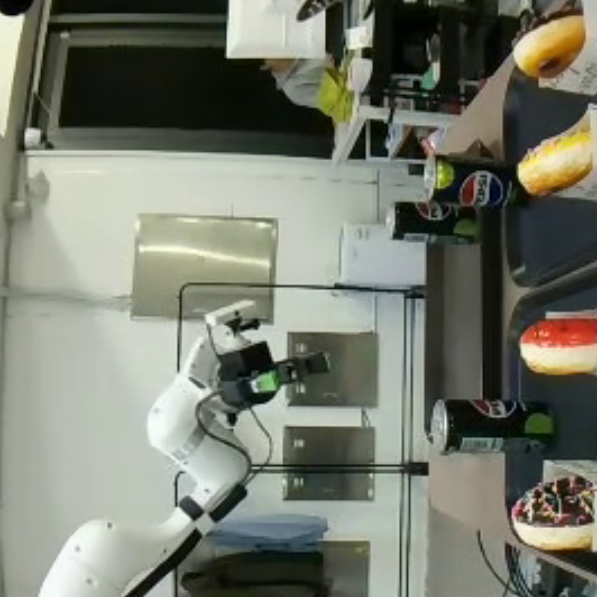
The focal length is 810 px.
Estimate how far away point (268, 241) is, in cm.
432.2
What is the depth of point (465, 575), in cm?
363.1
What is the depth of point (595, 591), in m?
1.007
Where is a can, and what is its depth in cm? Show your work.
Position in the image: (461, 425)
Opposite edges: (432, 426), (553, 426)
Apparent size = 553 - 432 = 121 px
Actual size ~ 12.3 cm
Distance from the camera = focal length * actual size / apparent size = 810 * 12.3 / 121 = 82.3 cm
